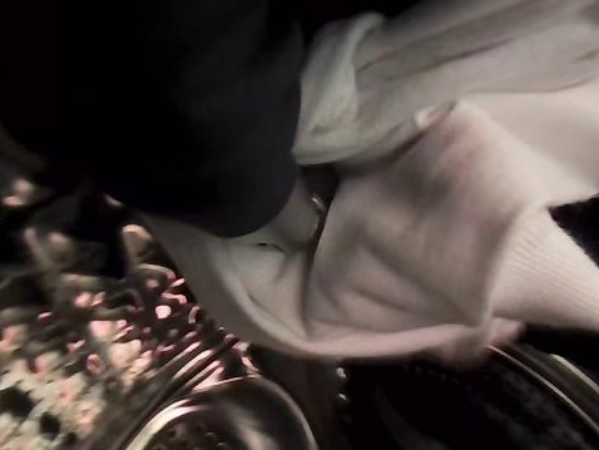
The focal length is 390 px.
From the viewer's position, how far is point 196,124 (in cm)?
6.9

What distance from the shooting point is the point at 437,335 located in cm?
9.7

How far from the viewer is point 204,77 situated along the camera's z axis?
6.4 cm

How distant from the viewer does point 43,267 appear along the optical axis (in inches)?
7.86

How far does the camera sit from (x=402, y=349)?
0.332 ft

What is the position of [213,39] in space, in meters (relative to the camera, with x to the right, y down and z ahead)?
(-0.012, -0.026, 0.061)

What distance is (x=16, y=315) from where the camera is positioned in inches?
7.41

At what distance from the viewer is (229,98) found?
68mm

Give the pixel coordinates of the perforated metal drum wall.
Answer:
(74, 356)

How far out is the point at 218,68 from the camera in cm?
6.4
